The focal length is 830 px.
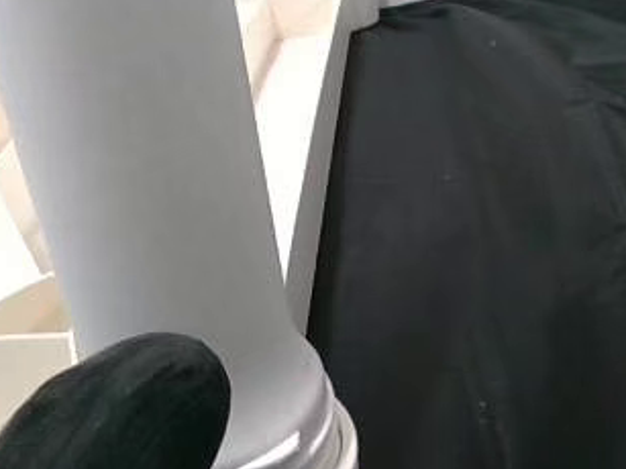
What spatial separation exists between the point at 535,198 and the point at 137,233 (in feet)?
0.703

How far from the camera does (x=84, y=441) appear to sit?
0.072 metres

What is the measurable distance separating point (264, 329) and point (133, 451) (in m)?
0.066

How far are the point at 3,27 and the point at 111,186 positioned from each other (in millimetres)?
26

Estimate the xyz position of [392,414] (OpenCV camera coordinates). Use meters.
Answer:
(0.021, 0.046, 0.209)

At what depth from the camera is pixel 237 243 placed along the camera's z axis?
135mm

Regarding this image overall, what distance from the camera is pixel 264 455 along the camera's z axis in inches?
5.55

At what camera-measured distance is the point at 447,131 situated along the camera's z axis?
37.9cm

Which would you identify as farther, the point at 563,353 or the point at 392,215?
the point at 392,215

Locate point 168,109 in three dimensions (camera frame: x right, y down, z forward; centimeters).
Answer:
(-2.1, -1.8, 12.3)

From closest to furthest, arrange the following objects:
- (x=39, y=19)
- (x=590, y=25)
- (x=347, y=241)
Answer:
(x=39, y=19)
(x=347, y=241)
(x=590, y=25)

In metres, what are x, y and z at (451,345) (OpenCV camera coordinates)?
(0.040, 0.032, 0.232)

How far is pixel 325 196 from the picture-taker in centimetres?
33.3

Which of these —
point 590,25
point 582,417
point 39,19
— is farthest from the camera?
point 590,25

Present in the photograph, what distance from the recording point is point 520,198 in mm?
311

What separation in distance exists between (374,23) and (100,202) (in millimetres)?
454

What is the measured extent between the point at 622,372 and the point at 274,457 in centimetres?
11.5

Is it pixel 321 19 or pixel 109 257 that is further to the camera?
pixel 321 19

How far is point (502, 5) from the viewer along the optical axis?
53.3cm

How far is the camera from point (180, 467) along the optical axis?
0.281ft

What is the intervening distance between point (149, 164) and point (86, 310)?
28 mm

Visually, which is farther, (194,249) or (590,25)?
(590,25)

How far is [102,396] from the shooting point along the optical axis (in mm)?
79
